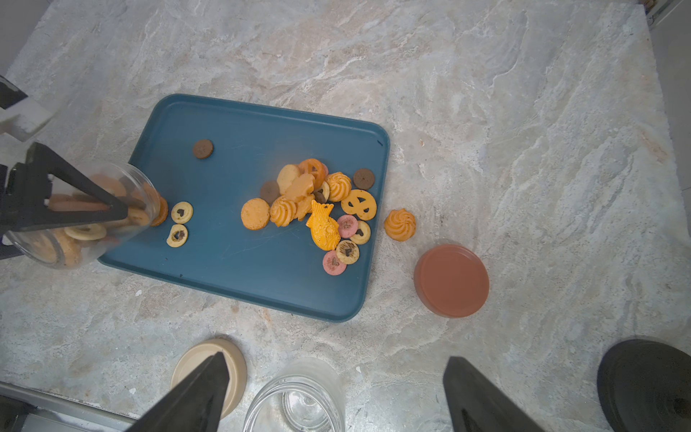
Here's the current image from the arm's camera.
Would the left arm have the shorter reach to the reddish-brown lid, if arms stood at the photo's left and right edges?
no

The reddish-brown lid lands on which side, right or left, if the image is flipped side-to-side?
left

